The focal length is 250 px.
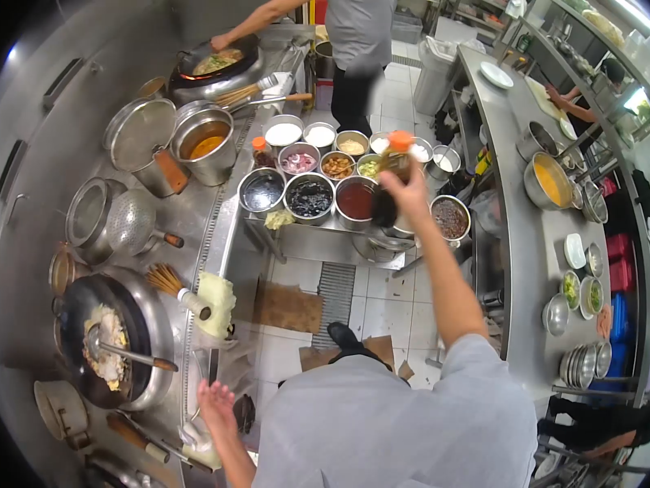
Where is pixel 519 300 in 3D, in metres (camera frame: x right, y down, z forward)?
(0.632, 0.187, 0.617)

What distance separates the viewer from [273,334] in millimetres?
1458

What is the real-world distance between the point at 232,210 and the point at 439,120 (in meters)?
1.777

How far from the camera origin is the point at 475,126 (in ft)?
4.113

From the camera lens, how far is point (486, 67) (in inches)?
39.04

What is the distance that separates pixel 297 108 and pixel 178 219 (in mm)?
1116

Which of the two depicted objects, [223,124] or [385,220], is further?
[223,124]

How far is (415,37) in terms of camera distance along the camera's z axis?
8.520 feet

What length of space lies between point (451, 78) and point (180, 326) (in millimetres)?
2335

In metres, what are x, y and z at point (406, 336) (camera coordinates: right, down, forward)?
(0.519, 0.597, 1.472)

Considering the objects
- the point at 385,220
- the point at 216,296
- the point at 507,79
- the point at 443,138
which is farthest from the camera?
the point at 443,138

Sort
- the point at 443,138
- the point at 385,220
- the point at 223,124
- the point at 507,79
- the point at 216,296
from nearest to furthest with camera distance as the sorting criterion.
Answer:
the point at 385,220
the point at 216,296
the point at 223,124
the point at 507,79
the point at 443,138

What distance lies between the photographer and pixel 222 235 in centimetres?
77.3

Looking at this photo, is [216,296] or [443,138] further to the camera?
[443,138]

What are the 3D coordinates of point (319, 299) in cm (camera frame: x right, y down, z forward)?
(-3.8, 34.4, 154.0)

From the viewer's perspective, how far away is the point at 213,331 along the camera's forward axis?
0.673m

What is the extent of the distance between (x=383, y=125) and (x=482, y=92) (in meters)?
1.118

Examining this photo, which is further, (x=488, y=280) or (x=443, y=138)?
(x=443, y=138)

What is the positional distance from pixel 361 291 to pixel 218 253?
1.030 meters

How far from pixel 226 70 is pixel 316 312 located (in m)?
1.487

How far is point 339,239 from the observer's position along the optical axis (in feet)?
4.615

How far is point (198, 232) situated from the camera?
833 millimetres

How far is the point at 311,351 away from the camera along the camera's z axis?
1.411m
